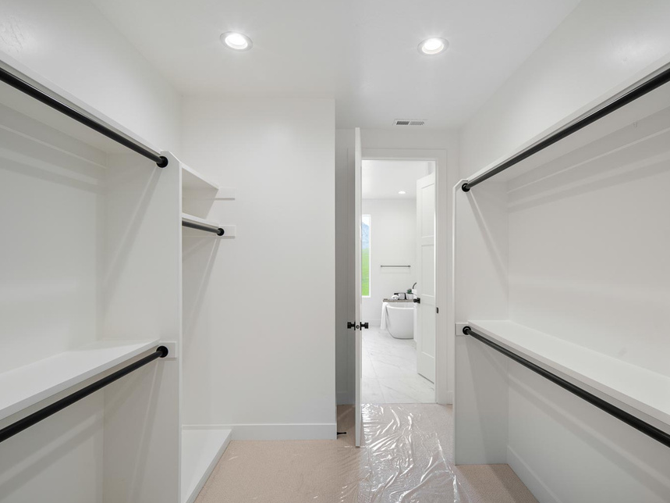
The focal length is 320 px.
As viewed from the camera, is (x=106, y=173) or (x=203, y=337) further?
(x=203, y=337)

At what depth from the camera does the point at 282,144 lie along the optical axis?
2.33 m

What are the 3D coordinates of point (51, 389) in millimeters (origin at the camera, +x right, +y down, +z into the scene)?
(-812, 394, 940)

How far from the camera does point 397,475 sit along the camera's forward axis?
1917mm

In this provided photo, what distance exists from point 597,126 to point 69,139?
203 cm

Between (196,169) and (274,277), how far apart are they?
0.97 meters

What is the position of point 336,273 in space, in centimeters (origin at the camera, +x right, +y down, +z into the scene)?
(2, 20, 296)

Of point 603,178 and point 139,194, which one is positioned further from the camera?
point 139,194

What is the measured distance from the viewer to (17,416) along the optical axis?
986 millimetres

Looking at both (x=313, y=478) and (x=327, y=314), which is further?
(x=327, y=314)

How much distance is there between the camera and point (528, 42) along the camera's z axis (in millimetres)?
1682

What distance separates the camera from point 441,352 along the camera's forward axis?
117 inches

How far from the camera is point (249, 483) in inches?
73.9

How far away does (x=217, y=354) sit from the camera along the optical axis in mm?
2310

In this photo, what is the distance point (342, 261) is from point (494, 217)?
1.36 m

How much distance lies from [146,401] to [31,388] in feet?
2.21

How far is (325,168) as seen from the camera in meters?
2.33

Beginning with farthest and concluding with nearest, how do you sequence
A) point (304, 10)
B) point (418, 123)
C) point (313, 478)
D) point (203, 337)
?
point (418, 123)
point (203, 337)
point (313, 478)
point (304, 10)

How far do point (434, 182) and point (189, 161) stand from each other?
217 cm

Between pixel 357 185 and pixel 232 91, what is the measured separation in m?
1.13

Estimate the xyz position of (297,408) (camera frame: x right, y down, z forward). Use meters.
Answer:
(-0.27, 1.13, 2.32)

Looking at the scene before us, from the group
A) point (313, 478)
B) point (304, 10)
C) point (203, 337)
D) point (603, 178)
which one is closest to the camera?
point (603, 178)

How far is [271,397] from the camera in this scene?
231cm
